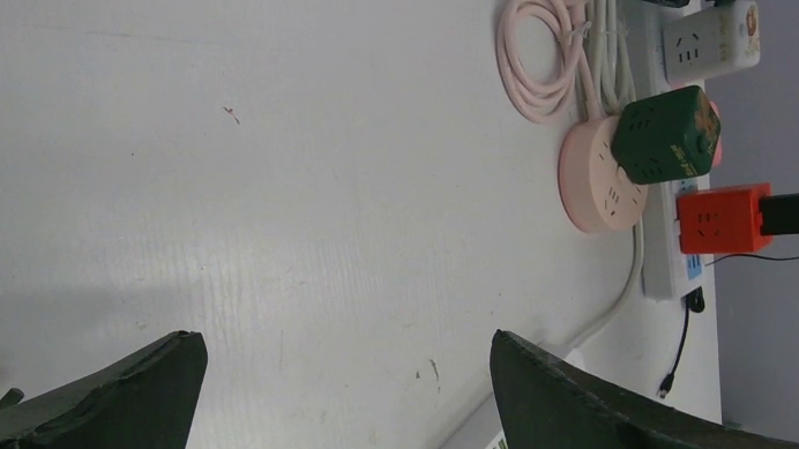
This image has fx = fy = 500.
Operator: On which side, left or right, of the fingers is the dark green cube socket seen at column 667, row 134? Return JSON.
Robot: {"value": "right"}
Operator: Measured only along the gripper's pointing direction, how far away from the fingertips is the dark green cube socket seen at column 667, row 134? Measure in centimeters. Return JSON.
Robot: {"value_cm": 26}
